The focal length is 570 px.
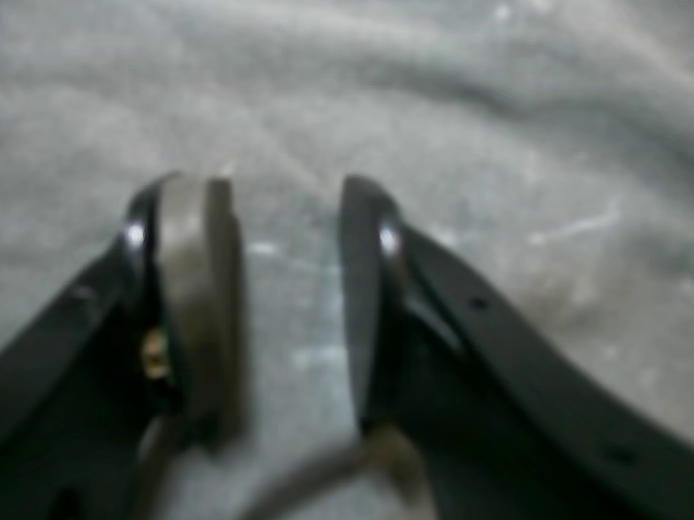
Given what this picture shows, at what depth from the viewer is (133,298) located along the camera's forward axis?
85 millimetres

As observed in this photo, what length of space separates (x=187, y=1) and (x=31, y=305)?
0.081m

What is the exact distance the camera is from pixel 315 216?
0.427 ft

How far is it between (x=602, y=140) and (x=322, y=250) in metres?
0.074

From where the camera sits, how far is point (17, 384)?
0.063m

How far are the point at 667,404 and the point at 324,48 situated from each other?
0.113 metres

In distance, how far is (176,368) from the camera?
0.090 m

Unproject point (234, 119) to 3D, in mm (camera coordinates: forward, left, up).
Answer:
(132, 27, 33)

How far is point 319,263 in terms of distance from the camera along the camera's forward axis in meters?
0.121

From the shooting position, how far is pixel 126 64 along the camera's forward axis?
0.130 meters

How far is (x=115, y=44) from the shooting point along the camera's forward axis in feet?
0.427

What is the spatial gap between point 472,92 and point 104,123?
8.8cm

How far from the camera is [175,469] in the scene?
103mm

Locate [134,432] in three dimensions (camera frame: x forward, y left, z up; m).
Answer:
(0.088, 0.034, -0.028)

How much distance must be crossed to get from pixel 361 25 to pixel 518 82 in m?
0.040

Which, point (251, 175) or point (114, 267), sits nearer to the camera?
point (114, 267)

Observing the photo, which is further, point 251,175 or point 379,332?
point 251,175

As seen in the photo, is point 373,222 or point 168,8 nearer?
point 373,222

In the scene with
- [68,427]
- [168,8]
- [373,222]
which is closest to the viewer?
[68,427]

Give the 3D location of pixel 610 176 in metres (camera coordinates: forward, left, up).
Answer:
(0.143, -0.062, 0.020)

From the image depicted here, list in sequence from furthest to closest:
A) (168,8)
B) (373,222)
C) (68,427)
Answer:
(168,8), (373,222), (68,427)

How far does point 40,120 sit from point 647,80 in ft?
0.476

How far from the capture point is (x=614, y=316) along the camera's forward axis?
0.136 m
